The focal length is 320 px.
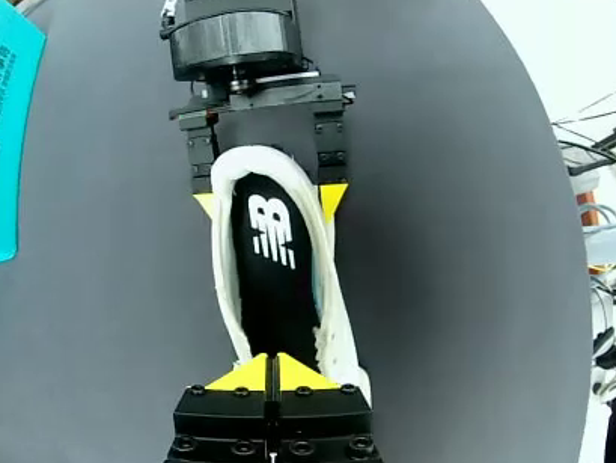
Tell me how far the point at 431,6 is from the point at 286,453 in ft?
1.515

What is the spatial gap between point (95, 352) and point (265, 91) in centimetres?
30.5

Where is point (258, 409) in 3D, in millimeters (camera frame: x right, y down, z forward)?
(-12, 48, 76)

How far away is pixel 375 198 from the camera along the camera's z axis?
284 mm

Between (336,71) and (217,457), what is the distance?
0.333m

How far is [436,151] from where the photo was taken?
290mm

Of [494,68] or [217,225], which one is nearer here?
[217,225]

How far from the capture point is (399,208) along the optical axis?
0.927 ft

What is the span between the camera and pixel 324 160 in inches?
8.59

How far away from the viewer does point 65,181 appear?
0.294 meters

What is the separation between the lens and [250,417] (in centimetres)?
7.2

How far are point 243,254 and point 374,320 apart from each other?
0.420 feet

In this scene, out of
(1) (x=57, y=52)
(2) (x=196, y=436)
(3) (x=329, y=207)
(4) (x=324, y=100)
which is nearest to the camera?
(2) (x=196, y=436)

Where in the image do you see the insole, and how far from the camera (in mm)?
(274,263), 240 mm

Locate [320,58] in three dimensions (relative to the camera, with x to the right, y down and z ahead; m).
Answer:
(0.017, -0.186, 0.306)

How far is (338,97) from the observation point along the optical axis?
19.5 centimetres

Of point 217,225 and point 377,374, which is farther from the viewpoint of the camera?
point 377,374

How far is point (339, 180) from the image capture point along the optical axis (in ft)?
0.729
